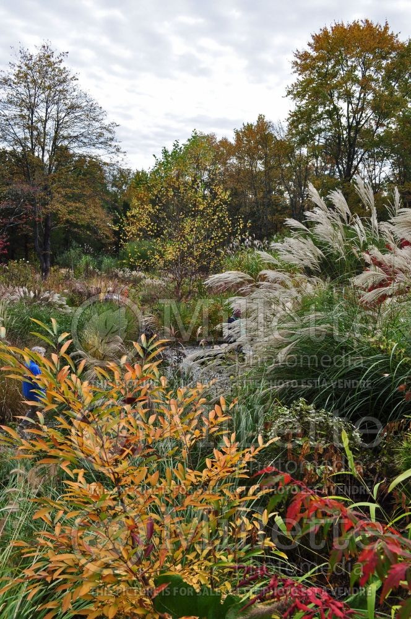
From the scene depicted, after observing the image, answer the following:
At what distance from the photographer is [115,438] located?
187cm

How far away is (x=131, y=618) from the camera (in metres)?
1.39

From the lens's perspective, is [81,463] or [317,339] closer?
[81,463]

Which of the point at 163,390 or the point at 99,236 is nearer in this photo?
the point at 163,390

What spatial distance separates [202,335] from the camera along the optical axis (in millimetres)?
7266

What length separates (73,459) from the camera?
1.49m

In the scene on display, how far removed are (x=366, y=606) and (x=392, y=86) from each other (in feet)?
58.3

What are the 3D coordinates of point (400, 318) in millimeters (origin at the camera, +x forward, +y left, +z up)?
(3389, -1491, -69)

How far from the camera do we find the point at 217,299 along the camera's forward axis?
8516 millimetres

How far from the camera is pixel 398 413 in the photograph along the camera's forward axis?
2.73m

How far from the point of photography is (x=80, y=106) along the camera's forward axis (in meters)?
16.5

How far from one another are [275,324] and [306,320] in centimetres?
26

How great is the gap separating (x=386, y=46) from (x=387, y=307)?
617 inches

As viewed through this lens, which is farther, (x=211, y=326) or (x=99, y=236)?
(x=99, y=236)

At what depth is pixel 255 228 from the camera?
22891mm

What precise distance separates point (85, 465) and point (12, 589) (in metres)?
0.77

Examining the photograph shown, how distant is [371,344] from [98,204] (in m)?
15.7

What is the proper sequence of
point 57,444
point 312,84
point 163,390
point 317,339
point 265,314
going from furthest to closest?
point 312,84 > point 265,314 > point 317,339 > point 163,390 > point 57,444

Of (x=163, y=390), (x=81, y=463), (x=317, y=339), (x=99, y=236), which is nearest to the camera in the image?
(x=163, y=390)

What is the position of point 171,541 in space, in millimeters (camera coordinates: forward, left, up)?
(1498, 114, -783)

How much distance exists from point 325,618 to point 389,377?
1.92 metres

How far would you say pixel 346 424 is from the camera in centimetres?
260

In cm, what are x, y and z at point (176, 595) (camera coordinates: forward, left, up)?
(124, 8, -80)
